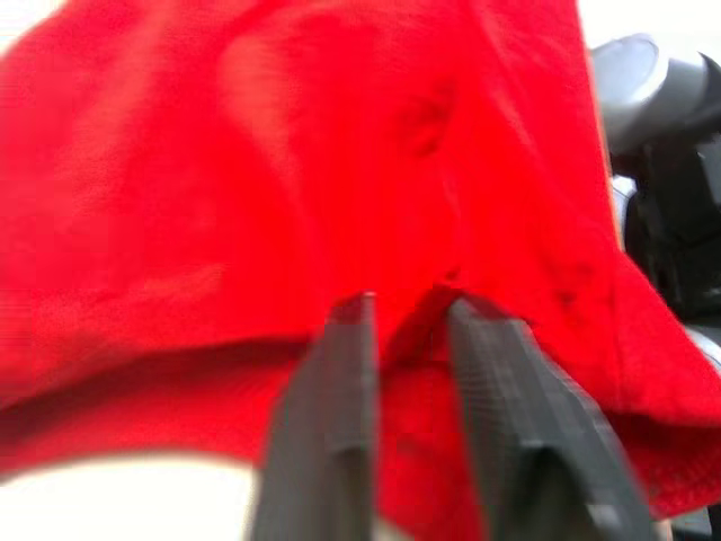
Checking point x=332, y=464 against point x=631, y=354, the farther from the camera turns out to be point x=631, y=354.
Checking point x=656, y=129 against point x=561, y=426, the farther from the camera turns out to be point x=656, y=129.
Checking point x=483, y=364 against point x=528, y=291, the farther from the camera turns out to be point x=528, y=291.
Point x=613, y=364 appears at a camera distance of 89 mm.
